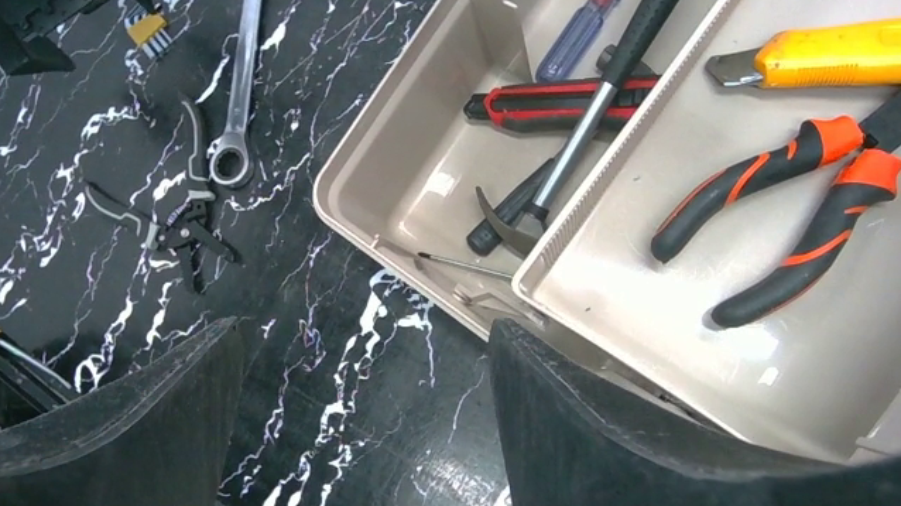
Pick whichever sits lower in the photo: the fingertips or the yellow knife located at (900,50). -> the fingertips
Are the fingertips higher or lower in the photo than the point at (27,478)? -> higher
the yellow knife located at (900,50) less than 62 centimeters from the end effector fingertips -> yes
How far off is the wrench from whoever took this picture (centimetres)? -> 50.7 centimeters
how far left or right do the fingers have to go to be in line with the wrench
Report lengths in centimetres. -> 10.4 centimeters left
